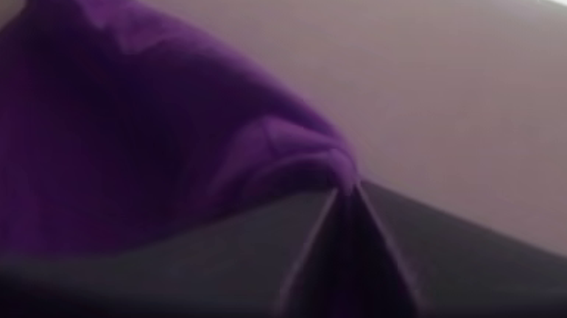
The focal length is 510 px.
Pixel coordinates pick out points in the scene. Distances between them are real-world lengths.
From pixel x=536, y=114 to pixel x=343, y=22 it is 15.4cm.
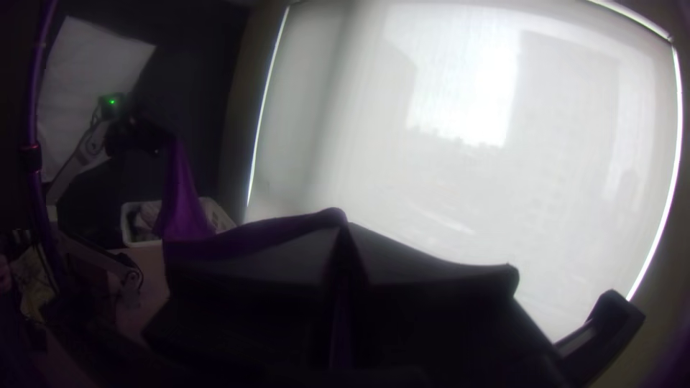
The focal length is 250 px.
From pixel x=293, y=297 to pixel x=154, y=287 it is 85.6cm.
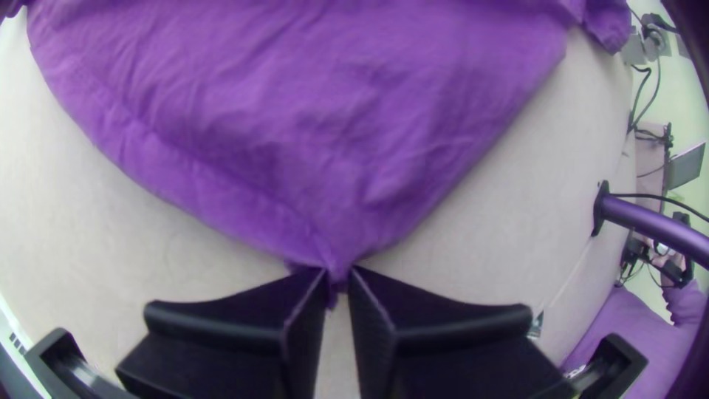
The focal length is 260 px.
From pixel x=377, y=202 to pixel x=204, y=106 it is 7.3cm.
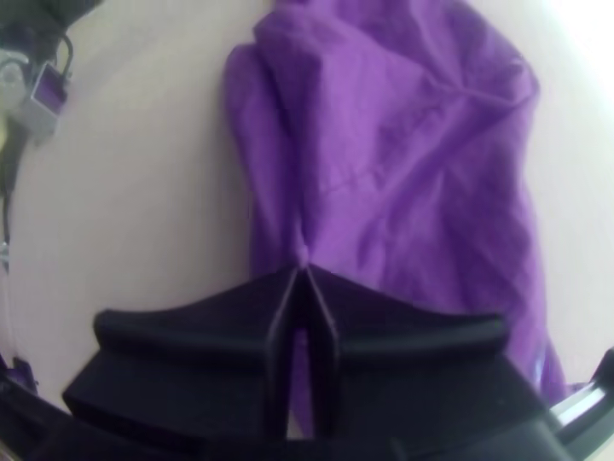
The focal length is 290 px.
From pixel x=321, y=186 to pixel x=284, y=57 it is 8.9cm.
